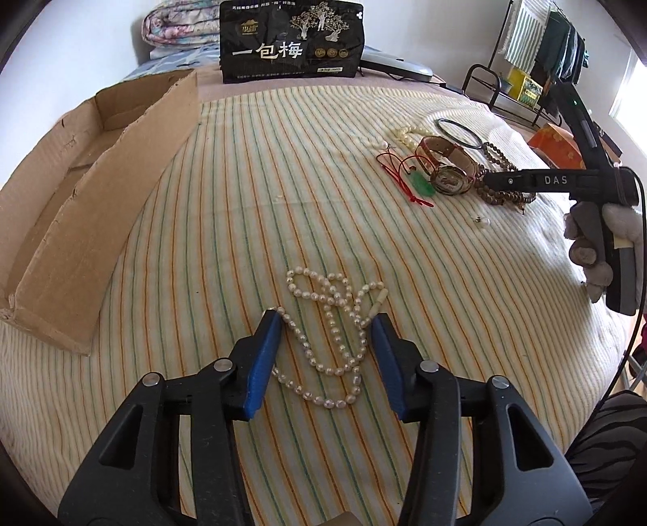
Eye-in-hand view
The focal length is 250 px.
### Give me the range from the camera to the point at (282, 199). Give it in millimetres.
161 millimetres.

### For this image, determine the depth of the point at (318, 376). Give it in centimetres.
10.4 centimetres.

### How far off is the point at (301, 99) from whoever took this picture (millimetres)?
261 millimetres.

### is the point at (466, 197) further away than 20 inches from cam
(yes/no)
No.

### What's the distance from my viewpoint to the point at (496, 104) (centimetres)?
162.7 centimetres.

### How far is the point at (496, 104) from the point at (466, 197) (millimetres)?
2512 millimetres.

